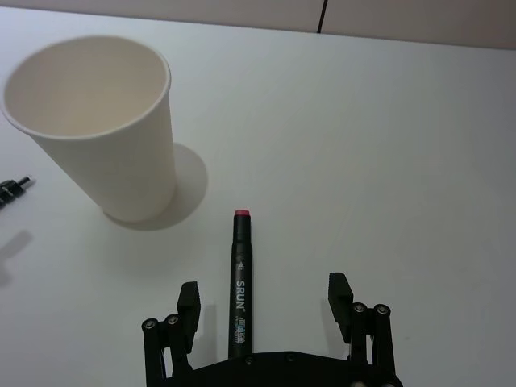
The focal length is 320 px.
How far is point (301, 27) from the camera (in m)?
0.42
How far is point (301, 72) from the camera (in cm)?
38.1
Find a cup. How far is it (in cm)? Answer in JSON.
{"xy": [97, 121], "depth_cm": 23.2}
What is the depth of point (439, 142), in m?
0.34
